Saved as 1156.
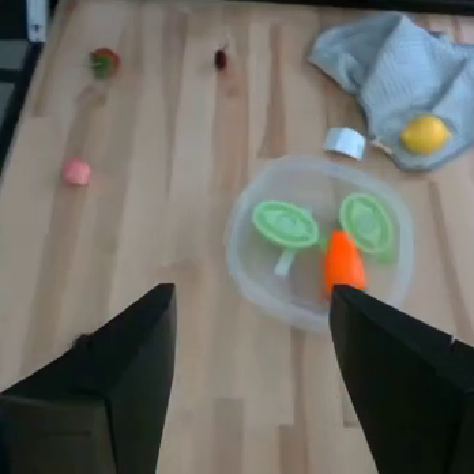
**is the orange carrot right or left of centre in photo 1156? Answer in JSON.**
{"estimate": "right"}

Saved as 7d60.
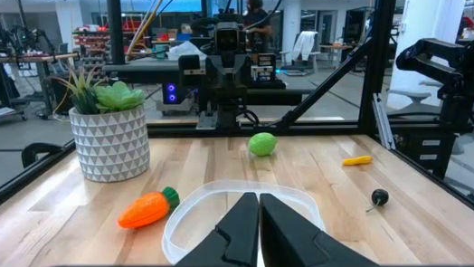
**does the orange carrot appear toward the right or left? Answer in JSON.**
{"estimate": "left"}

